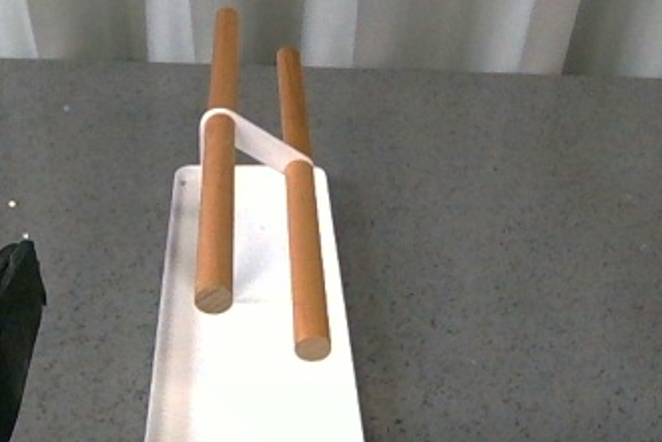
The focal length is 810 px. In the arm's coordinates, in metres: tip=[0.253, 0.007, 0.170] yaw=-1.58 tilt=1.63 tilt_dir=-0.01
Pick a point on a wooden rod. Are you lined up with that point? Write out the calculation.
Wooden rod: at (299, 177)
Going straight down, the gripper lands: below the picture
Error right in the picture ≈ 0.004 m
Error up in the picture ≈ 0.267 m
Picture right, in the arm's axes = (cos(yaw), sin(yaw)) = (cos(-1.58), sin(-1.58)) = (-0.009, -1.000)
Picture up, in the arm's axes = (-sin(yaw), cos(yaw)) = (1.000, -0.009)
Move = error right * picture right + error up * picture up = 0.004 * (-0.009, -1.000) + 0.267 * (1.000, -0.009) = (0.267, -0.006) m
Target = tip + move = (0.253, 0.007) + (0.267, -0.006) = (0.520, 0.001) m
Length of the move = sqrt(0.267^2 + (-0.006)^2) = 0.267 m
Lined up (within 0.02 m)? 0.267 >= 0.02, so no
